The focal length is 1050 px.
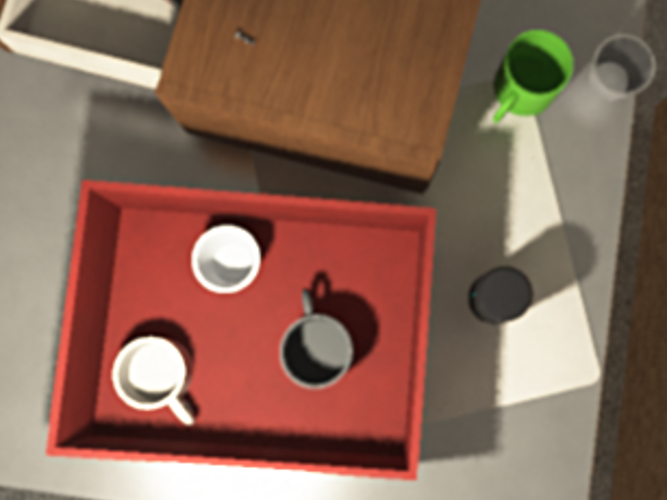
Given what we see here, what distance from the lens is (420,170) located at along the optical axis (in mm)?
1199

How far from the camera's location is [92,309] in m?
1.275

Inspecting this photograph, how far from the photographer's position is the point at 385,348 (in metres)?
1.344

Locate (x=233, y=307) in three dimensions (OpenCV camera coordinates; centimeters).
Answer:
(-12.5, 7.2, 135.4)

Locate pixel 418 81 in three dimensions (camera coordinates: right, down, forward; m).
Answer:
(0.094, -0.188, 1.154)

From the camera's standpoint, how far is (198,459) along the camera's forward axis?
3.846 feet

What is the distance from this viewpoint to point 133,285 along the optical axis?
4.461 feet

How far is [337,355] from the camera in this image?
1.341m

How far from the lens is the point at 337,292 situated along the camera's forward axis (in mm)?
1352

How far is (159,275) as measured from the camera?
136.0 cm

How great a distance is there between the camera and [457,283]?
135.3 centimetres

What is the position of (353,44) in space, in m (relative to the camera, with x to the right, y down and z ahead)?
(0.022, -0.229, 1.160)
